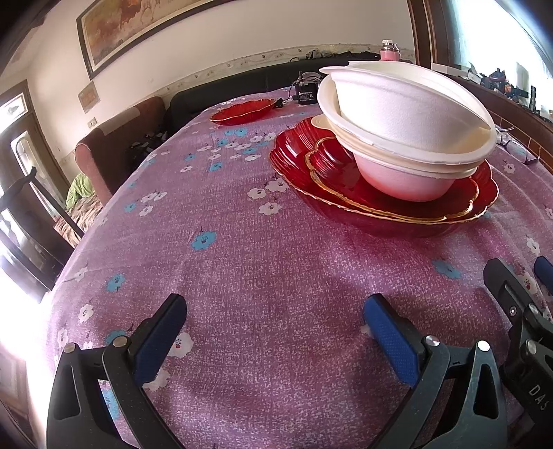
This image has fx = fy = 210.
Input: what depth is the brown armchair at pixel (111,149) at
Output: Roughly 97.4 centimeters.
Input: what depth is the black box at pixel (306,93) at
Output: Roughly 43.6 centimeters.
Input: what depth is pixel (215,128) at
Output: Roughly 42.5 centimeters.
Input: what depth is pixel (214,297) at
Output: Roughly 13.2 centimeters.
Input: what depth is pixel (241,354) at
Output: Roughly 9.9 centimeters.
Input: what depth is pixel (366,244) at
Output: Roughly 13.7 centimeters.
